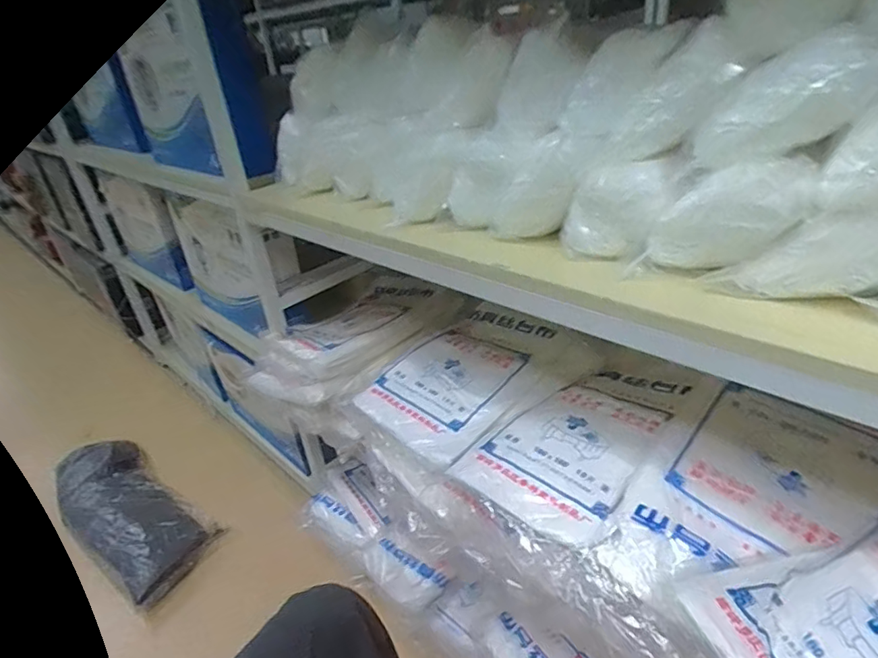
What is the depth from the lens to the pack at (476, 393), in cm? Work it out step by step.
Edge pixels: (393, 437), (546, 323)
True span across the line of sight ~ 30.5 cm
Span in pixels = sqrt((546 - 393)**2 + (437 - 323)**2) = 191 px
Focal length ~ 520 px
Distance from the camera = focal length * true span / span in pixels = 520 * 30.5 / 191 = 83.0 cm
